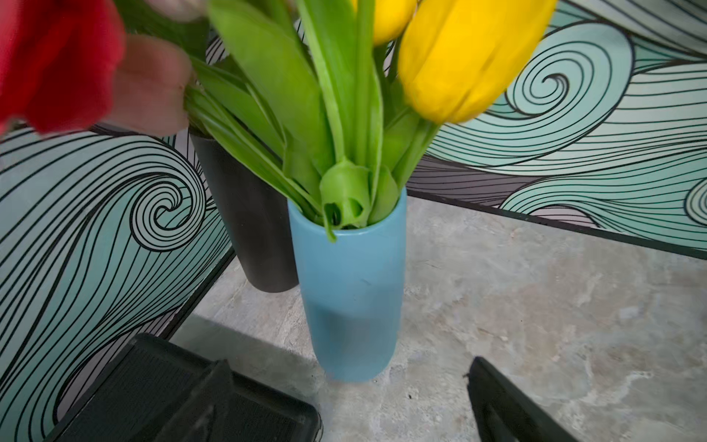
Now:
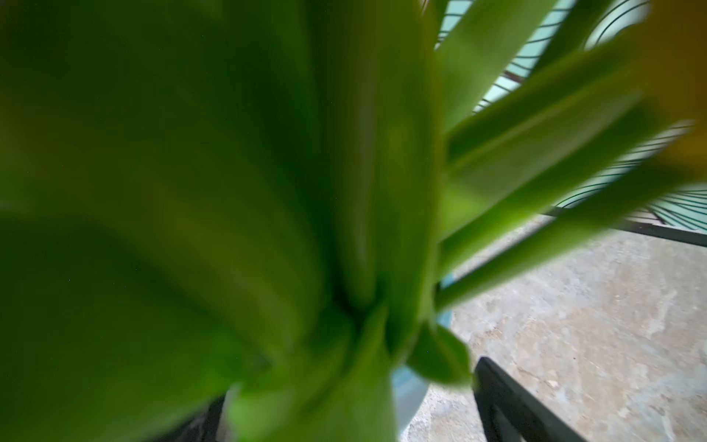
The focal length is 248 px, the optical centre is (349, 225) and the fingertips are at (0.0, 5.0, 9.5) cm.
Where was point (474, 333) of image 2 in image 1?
[444, 302]
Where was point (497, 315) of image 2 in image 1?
[463, 289]
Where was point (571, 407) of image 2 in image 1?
[517, 355]
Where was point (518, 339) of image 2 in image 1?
[479, 307]
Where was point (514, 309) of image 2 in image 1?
[476, 285]
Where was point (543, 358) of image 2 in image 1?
[497, 320]
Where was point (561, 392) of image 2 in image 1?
[510, 344]
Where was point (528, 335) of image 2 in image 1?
[487, 304]
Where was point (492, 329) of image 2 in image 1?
[459, 299]
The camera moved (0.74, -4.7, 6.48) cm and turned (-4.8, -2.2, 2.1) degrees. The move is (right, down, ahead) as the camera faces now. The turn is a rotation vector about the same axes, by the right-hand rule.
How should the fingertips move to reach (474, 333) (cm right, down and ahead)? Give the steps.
Match in image 1: (444, 302)
Lens distortion: small
Without the rotation = (444, 302) rotated by (4.8, 2.2, -2.1) degrees = (455, 277)
Shift in y = 277 − 333 = -56 px
Pixels from centre = 277 − 225 = 52 px
Depth = (focal length × move down − pixels from centre × move ahead) ÷ shift = (248 × (-4.7) − 52 × 6.48) ÷ (-56) = (-1165.6 − 336.96) ÷ (-56) = -1502.56 ÷ (-56) = 26.8 cm
Right of the camera ≈ 13.6 cm
Down from the camera ≈ 11.0 cm
From the fingertips = (right, down, depth) − fingertips = (13.6, 11.0, 26.8) − (0.0, 5.0, 9.5) = (13.6, 6.0, 17.3) cm
Between the fingers? no
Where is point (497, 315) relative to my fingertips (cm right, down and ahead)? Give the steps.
Match in image 1: (463, 289)
Lens distortion: small
Without the rotation = (463, 289) rotated by (4.8, 2.2, -2.1) degrees = (475, 264)
Shift in y = 264 − 315 = -51 px
Pixels from centre = 264 − 225 = 39 px
Depth = (focal length × move down − pixels from centre × move ahead) ÷ shift = (248 × (-4.7) − 39 × 6.48) ÷ (-51) = (-1165.6 − 252.72) ÷ (-51) = -1418.32 ÷ (-51) = 27.8 cm
Right of the camera ≈ 16.7 cm
Down from the camera ≈ 9.4 cm
From the fingertips = (right, down, depth) − fingertips = (16.7, 9.4, 27.8) − (0.0, 5.0, 9.5) = (16.7, 4.4, 18.3) cm
Between the fingers? no
